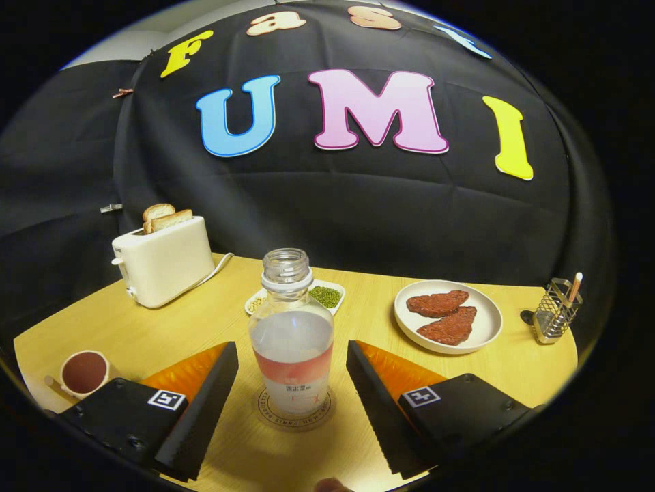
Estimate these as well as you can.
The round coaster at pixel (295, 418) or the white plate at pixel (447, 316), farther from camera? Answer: The white plate.
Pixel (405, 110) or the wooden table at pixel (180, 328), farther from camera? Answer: Pixel (405, 110).
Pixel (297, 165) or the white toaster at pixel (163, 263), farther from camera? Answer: Pixel (297, 165).
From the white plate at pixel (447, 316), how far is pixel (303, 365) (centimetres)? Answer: 30.4 cm.
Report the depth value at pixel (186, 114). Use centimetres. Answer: 55.1 cm.
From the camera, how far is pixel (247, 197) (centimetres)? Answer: 61.6 cm.
